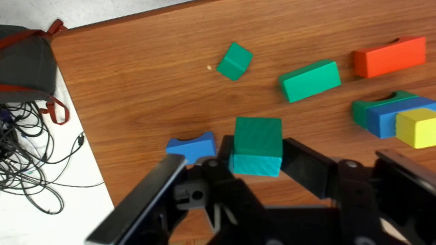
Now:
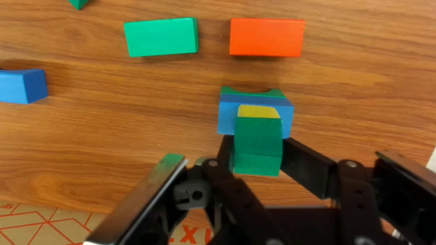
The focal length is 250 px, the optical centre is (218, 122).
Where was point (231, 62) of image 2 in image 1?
[357, 81]
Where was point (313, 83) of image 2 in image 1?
[429, 76]
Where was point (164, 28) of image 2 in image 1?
[314, 75]
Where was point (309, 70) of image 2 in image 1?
[424, 68]
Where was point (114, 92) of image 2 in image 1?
hidden
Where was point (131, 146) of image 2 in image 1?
hidden
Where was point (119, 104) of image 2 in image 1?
hidden
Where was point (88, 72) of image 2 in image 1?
hidden
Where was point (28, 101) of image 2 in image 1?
hidden
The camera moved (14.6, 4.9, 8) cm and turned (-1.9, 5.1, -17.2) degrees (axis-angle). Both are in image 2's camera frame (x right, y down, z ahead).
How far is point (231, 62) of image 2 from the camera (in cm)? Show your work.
Match in image 1: (357, 81)
Lens distortion: small
Corrected for the turn = (357, 81) rotated by (1.9, -5.1, 17.2) degrees = (337, 113)
Shift in x = 337 − 231 = 106 px
Pixels from centre = 337 − 218 = 119 px
Depth = (focal length × move right − pixels from centre × move ahead) ÷ shift = (250 × 14.6 − 119 × 8) ÷ 106 = (3650 − 952) ÷ 106 = 2698 ÷ 106 = 25.5 cm
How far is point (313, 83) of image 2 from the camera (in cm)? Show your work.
Match in image 1: (429, 76)
Lens distortion: small
Corrected for the turn = (429, 76) rotated by (1.9, -5.1, 17.2) degrees = (399, 128)
Shift in x = 399 − 313 = 86 px
Pixels from centre = 399 − 218 = 181 px
Depth = (focal length × move right − pixels from centre × move ahead) ÷ shift = (250 × 14.6 − 181 × 8) ÷ 86 = (3650 − 1448) ÷ 86 = 2202 ÷ 86 = 25.6 cm
